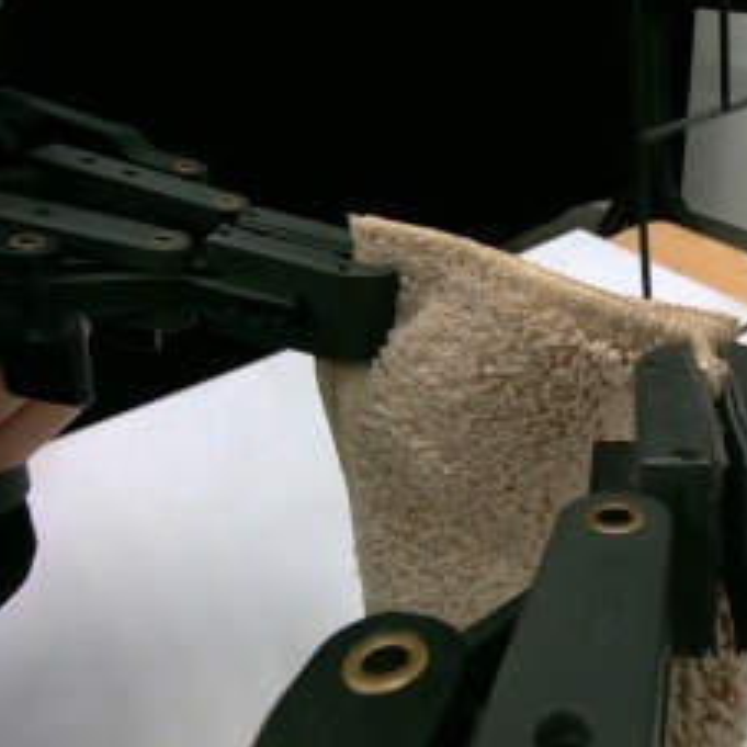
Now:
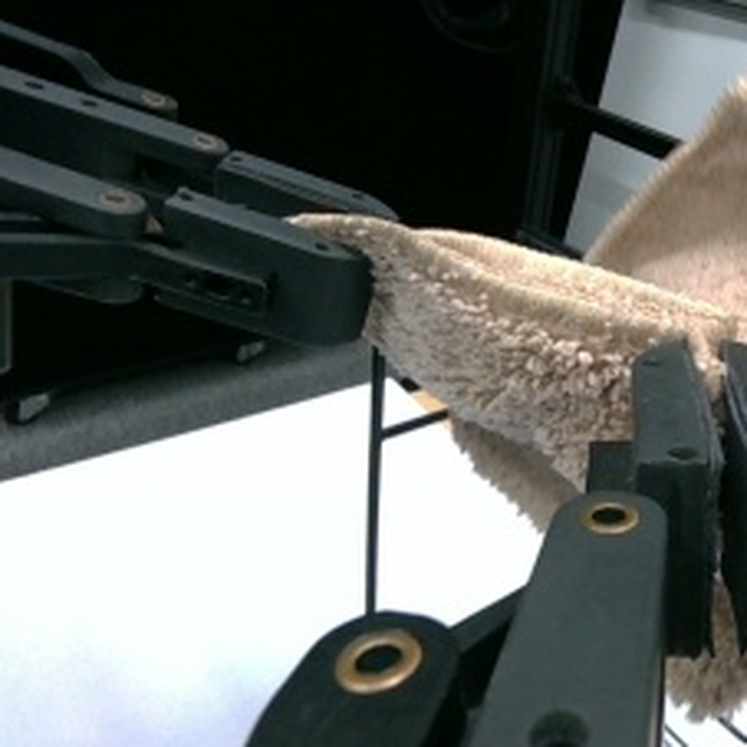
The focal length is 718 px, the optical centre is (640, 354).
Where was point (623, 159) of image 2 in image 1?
[731, 36]
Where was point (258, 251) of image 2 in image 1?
moved
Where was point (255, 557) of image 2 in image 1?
hidden
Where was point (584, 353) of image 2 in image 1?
moved
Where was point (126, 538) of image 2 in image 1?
hidden
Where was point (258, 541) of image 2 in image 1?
hidden
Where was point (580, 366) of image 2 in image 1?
moved
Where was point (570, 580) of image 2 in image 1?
on the gripper
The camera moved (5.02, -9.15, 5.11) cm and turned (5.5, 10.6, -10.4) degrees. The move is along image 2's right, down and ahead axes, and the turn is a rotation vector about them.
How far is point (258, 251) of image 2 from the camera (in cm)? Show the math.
Match in image 1: it moved, so can't triangulate
Depth ≈ 14.5 cm
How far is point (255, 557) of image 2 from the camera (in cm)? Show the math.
Match in image 1: hidden, so can't triangulate
Depth ≈ 42.7 cm
